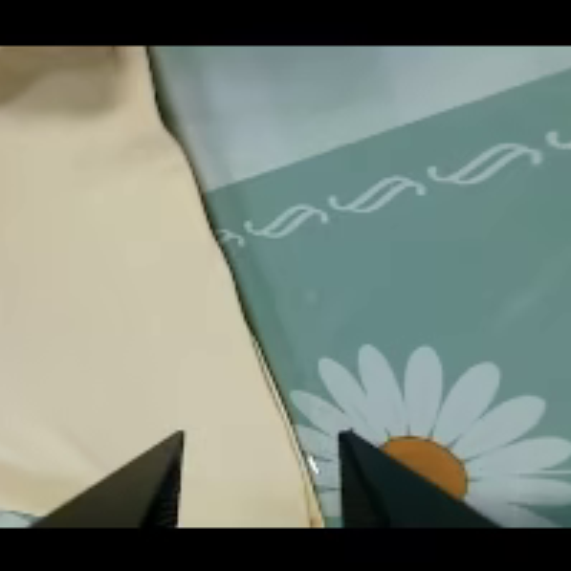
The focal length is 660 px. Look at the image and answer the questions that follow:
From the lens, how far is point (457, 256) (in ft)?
0.724

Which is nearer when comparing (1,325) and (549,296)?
(549,296)

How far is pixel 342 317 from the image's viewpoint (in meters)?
0.247

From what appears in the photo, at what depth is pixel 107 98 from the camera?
24.7cm

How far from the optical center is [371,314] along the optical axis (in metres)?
0.242

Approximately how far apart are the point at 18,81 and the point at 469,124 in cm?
17.2

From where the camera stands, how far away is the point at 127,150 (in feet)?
0.834

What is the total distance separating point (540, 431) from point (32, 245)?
0.741 ft

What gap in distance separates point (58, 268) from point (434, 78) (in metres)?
0.183

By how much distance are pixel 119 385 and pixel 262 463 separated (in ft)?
0.258

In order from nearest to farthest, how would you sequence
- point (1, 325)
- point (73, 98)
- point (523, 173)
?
point (523, 173)
point (73, 98)
point (1, 325)

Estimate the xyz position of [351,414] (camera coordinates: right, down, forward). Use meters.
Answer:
(0.027, 0.052, 0.264)

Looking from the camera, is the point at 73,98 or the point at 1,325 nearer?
the point at 73,98

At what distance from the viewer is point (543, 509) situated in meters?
0.247

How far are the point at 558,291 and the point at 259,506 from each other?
0.564ft

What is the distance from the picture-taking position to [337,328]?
0.250m

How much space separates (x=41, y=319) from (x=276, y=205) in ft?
0.477

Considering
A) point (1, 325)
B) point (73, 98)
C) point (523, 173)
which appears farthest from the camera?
point (1, 325)

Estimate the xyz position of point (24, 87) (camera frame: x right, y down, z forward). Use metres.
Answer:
(-0.103, -0.078, 0.260)

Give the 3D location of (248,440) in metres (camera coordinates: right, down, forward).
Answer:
(-0.017, 0.070, 0.293)

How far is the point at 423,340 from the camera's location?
23.8 cm

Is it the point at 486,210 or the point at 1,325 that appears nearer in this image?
the point at 486,210

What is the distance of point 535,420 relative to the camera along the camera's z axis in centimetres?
23.4
